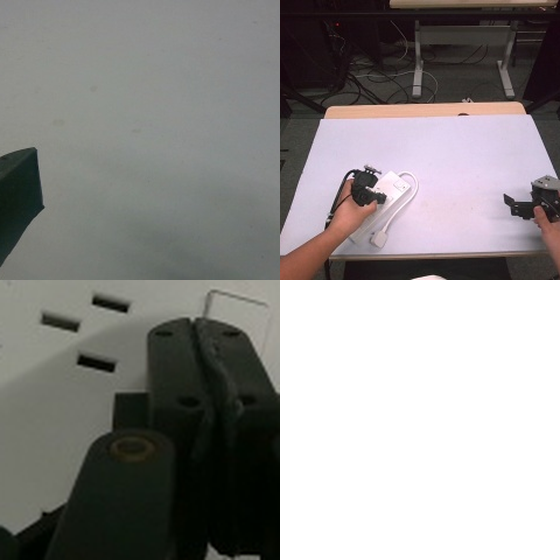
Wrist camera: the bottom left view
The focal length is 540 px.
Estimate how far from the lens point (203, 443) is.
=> Approximately 0.079 metres.
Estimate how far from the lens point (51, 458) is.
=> Approximately 0.108 metres.
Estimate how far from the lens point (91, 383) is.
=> Approximately 0.110 metres.
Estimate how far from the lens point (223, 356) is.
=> Approximately 0.087 metres.
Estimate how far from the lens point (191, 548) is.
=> Approximately 0.083 metres.
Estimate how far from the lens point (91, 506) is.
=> Approximately 0.065 metres.
